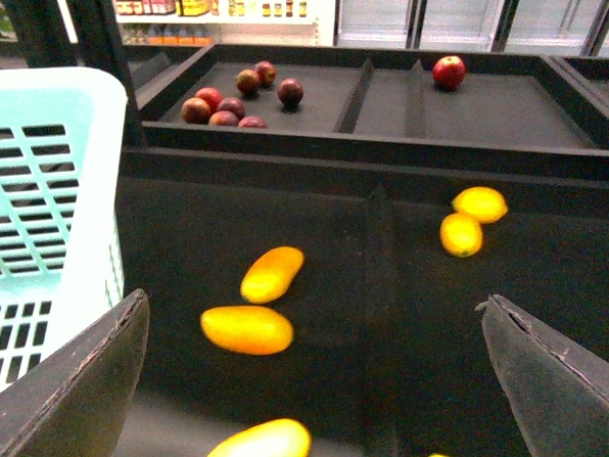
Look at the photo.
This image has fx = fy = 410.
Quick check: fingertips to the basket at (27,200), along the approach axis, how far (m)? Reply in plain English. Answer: Close to 0.21 meters.
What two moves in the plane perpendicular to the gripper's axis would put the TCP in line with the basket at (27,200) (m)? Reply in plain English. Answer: Shift 0.22 meters left and 0.08 meters down.
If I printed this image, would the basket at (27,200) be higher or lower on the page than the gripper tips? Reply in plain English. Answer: The basket at (27,200) is higher in the image.
